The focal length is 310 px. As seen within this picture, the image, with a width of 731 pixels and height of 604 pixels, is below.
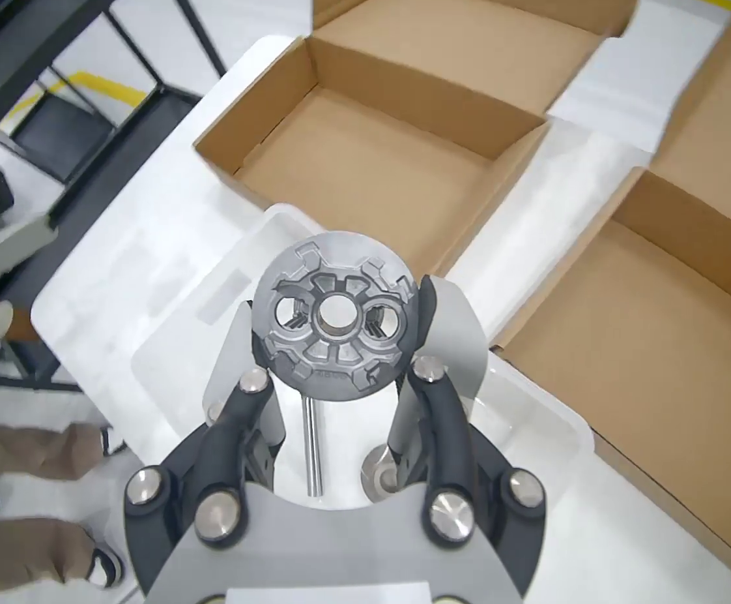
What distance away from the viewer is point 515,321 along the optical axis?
27.1 centimetres

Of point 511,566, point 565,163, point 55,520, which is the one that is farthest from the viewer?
point 55,520

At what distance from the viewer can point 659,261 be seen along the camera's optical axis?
12.23 inches

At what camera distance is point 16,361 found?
2.032 feet

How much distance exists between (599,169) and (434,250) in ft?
0.699

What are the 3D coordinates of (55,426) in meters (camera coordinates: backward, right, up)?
(-1.119, -1.199, -0.489)

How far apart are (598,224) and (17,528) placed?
1343 mm

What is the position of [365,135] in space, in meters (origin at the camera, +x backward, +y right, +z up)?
(-0.398, -0.002, 0.217)

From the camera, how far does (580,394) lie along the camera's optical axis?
0.292m

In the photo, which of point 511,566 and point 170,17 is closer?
point 511,566

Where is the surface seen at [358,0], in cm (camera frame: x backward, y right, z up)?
(-38.5, -0.9, 41.0)

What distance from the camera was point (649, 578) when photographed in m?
0.247

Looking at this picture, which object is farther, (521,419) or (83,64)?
(83,64)

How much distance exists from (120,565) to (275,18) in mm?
2461

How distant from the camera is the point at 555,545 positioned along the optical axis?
0.263m

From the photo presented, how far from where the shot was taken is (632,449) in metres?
0.274

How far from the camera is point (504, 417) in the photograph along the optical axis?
291mm

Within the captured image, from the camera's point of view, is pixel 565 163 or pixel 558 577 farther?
pixel 565 163

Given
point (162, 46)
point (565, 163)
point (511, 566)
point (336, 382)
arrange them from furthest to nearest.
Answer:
point (162, 46) → point (565, 163) → point (336, 382) → point (511, 566)

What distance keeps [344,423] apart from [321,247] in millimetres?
244

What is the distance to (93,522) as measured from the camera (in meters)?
0.949

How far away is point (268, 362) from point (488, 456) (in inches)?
2.80

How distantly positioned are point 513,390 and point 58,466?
1209mm
